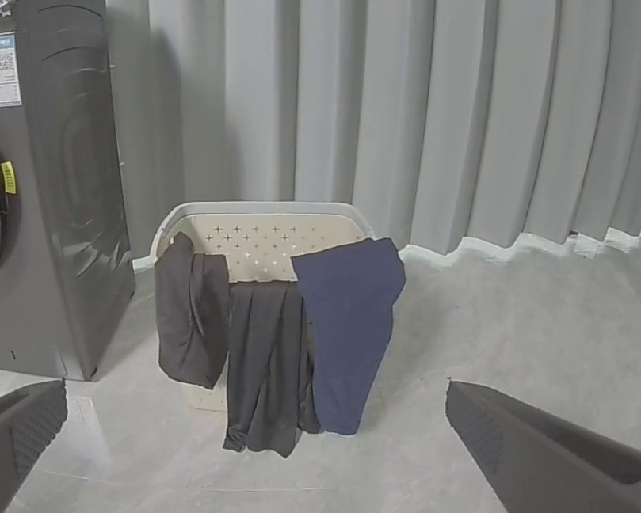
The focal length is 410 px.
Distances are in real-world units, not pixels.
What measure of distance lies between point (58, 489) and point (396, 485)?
0.573m

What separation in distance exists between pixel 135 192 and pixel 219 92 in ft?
1.249

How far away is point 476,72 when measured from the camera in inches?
42.10

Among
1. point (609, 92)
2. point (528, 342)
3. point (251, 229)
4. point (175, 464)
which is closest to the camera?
point (175, 464)

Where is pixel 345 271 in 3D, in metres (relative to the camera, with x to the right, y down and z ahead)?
(0.037, 0.022, 0.614)

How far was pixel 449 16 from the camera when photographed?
40.56 inches

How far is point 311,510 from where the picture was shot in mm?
642

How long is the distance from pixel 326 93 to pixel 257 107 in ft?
0.630

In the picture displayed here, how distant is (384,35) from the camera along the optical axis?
3.374ft

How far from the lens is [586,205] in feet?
4.643

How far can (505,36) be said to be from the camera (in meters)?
1.103

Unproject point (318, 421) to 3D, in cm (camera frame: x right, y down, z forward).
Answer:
(0.3, 30.0, 74.3)

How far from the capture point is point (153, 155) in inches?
43.84

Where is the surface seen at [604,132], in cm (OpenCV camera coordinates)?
(100.5, -38.5, 127.9)

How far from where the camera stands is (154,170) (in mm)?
1136

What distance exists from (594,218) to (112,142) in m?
1.627

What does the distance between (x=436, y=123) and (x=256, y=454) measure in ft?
3.263

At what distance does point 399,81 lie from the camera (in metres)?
1.066

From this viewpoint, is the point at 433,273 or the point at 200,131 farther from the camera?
the point at 433,273

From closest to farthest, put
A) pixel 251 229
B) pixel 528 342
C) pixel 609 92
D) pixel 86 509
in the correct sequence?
1. pixel 86 509
2. pixel 251 229
3. pixel 528 342
4. pixel 609 92

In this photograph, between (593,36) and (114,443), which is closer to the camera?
(114,443)

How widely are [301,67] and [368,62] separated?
0.635ft
